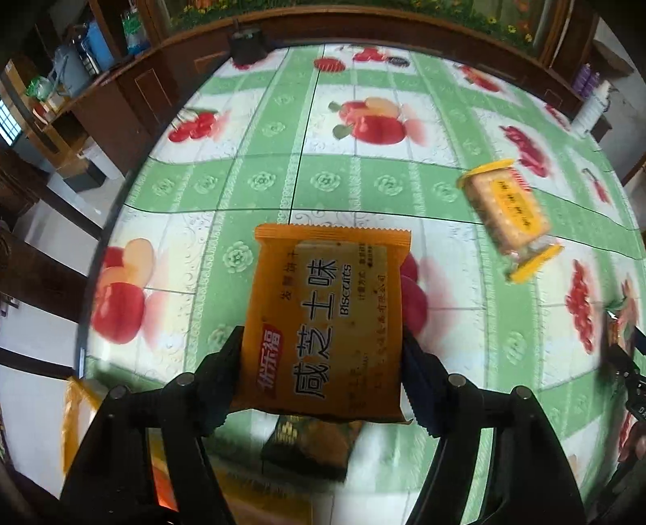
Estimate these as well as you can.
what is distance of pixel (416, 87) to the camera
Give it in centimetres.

Its depth is about 24.4 centimetres.

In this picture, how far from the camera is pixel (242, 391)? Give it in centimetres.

Around 8.4 centimetres.

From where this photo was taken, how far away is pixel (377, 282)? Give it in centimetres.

It's 10.5 centimetres away.

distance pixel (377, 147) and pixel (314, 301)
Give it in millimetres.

Best guess: 160 millimetres.

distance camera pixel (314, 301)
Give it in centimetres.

The depth is 10.0 centimetres.

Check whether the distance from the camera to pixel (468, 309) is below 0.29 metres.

Yep

